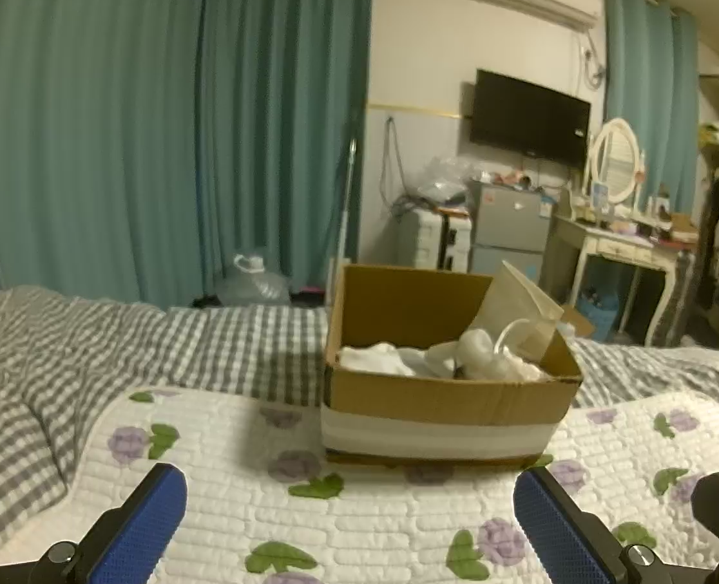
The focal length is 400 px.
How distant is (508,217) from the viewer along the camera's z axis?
178.9 centimetres

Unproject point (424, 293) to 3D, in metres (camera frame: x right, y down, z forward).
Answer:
(0.075, 0.001, 0.452)

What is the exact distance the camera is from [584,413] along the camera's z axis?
390 mm

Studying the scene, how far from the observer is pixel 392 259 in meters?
2.24

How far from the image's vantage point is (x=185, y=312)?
0.55m

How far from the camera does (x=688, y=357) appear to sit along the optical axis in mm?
497

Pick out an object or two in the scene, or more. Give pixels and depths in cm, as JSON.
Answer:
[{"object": "floral quilt", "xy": [351, 568], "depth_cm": 23.5}]

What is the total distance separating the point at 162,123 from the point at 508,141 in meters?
1.73

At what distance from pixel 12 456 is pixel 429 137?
84.79 inches

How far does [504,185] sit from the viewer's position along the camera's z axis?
181.8 centimetres

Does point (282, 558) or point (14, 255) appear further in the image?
point (14, 255)

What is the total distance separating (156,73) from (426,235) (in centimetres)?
142.9

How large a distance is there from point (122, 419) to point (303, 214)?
77.00 inches

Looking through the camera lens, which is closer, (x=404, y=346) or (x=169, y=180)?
(x=404, y=346)

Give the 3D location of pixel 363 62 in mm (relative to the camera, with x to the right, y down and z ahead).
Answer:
(29, -1258, 1901)

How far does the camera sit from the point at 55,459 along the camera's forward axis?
0.27 m

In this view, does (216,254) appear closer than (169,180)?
No

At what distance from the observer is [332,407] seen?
29.5 cm
